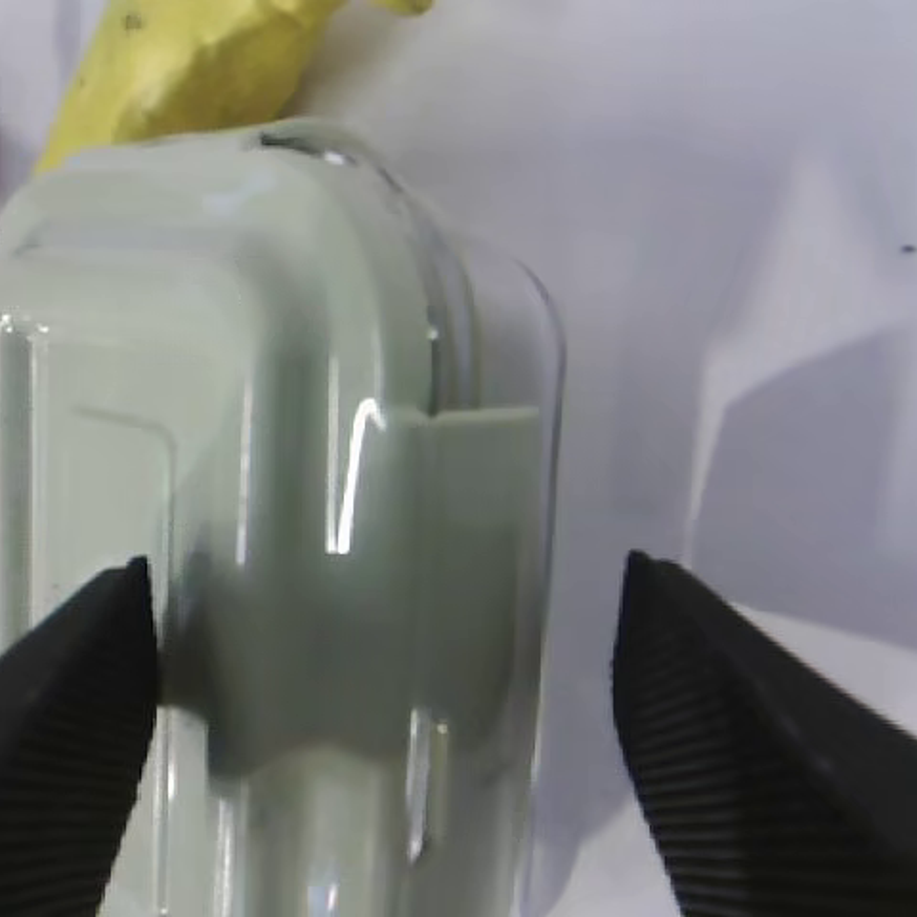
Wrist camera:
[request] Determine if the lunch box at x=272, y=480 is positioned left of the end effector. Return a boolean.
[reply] true
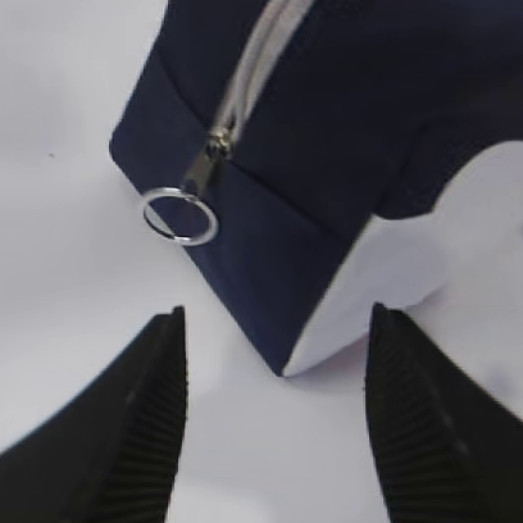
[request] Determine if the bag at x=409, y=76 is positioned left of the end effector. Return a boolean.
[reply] false
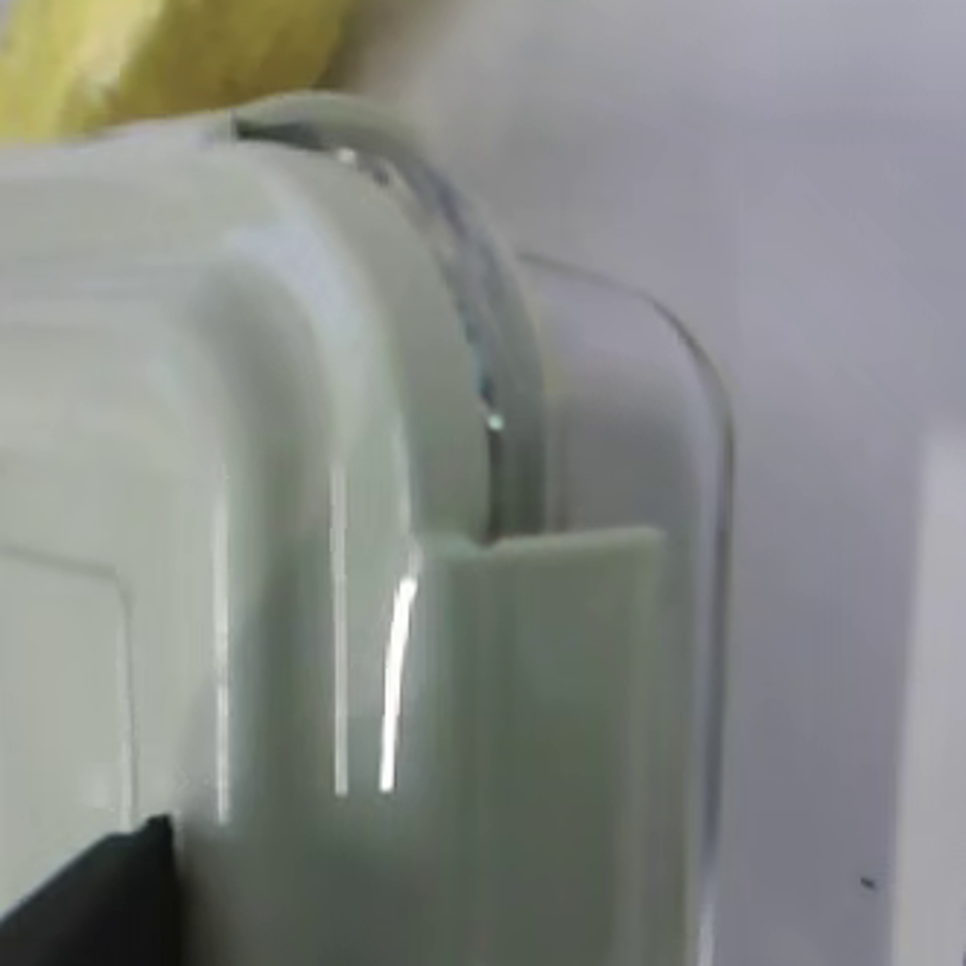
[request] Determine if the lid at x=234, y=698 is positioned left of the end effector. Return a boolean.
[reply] true
